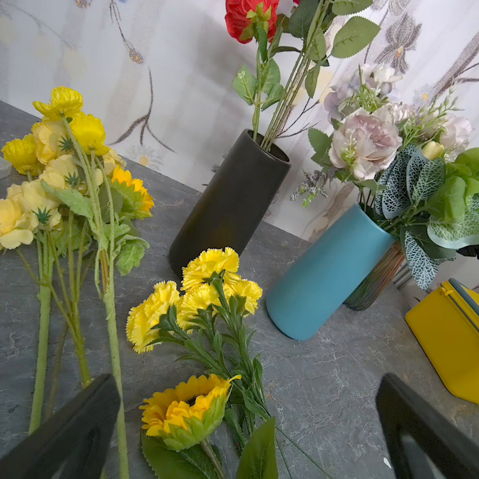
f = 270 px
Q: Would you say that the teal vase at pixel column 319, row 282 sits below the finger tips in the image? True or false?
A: false
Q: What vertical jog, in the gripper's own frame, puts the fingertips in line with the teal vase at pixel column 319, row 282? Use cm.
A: down by 13.4
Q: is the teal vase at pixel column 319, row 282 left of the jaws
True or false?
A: false
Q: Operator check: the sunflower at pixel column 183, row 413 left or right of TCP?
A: left
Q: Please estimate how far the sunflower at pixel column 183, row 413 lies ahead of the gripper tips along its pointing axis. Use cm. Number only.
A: 6.9
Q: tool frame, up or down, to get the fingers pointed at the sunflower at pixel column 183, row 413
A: down
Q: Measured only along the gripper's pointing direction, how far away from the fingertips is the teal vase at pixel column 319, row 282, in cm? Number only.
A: 24.5
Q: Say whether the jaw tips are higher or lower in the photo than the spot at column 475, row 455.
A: higher
